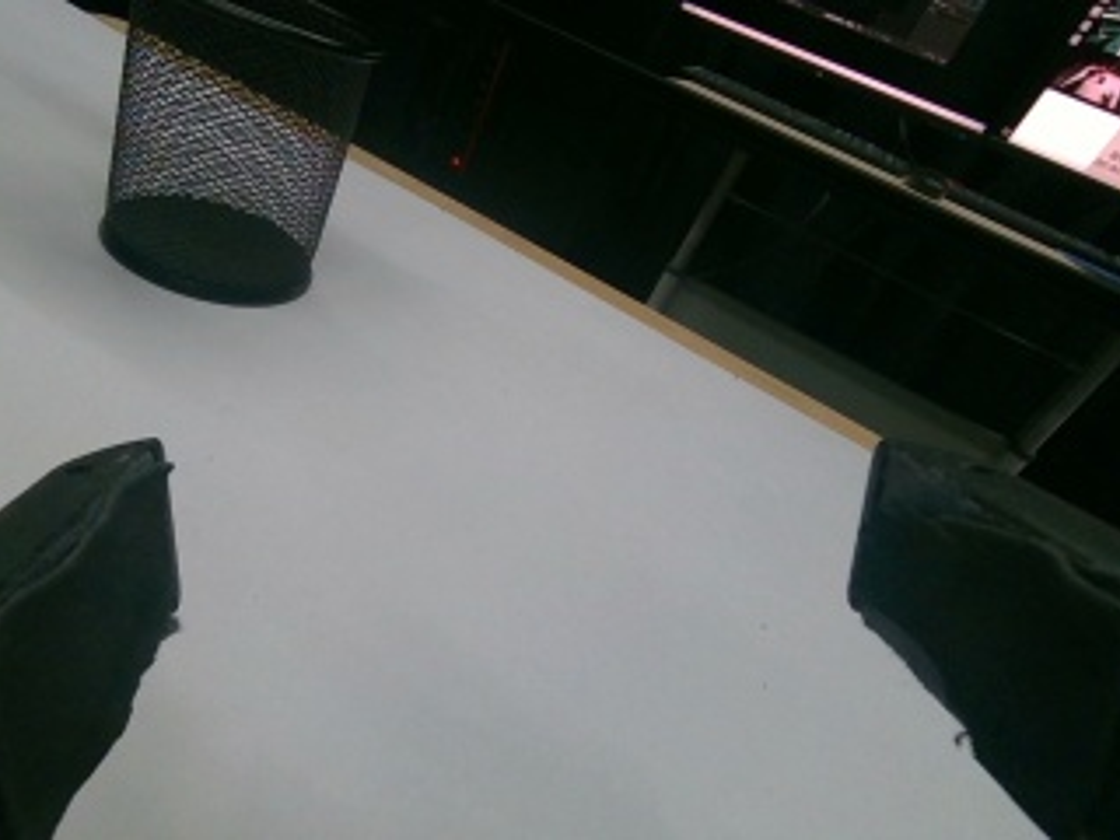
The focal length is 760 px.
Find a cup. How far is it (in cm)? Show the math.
Position in the image: (232, 159)
Endpoints: (117, 135), (343, 163)
Span in pixels = sqrt((343 - 117)^2 + (163 - 135)^2) = 228 px
Actual span: about 7.8 cm
Distance from the camera = focal length * actual span / span in pixels = 760 * 7.8 / 228 = 26.0 cm
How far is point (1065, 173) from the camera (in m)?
1.314
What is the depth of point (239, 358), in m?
0.256
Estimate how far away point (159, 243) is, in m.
0.270
